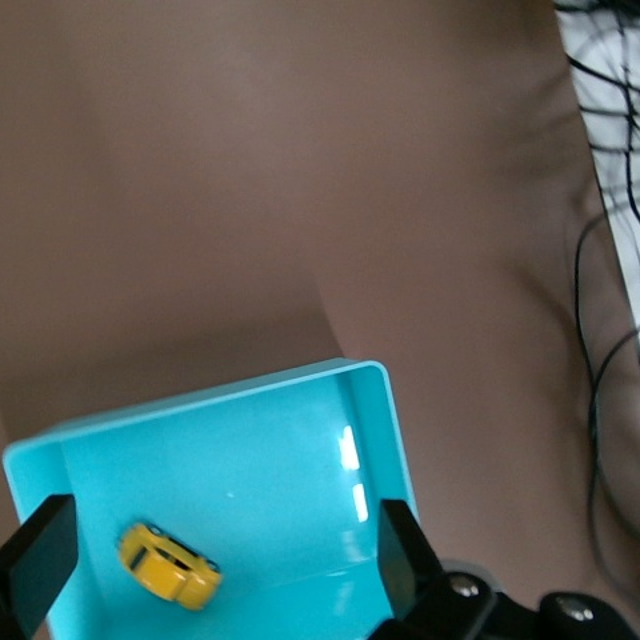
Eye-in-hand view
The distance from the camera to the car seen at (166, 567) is 48.8 centimeters.
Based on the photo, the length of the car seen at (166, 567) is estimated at 10.5 centimeters.
